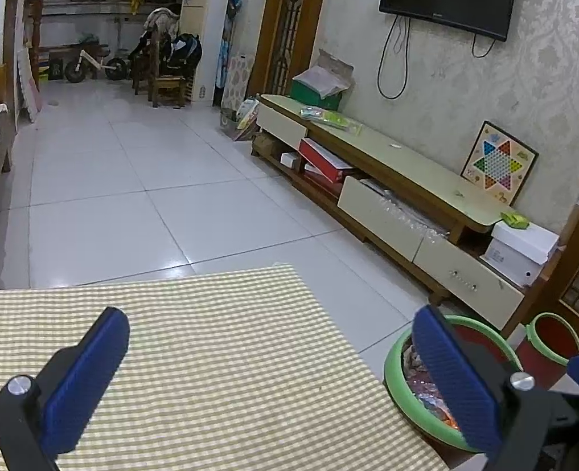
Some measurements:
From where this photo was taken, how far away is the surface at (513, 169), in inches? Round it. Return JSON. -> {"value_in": 50}
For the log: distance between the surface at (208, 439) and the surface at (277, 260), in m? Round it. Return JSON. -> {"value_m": 1.06}
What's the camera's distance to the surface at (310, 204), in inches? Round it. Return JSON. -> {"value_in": 72}
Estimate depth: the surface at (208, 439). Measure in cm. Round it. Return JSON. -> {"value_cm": 32}
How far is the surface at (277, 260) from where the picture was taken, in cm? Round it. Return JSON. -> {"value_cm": 138}
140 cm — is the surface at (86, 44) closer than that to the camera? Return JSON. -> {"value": false}
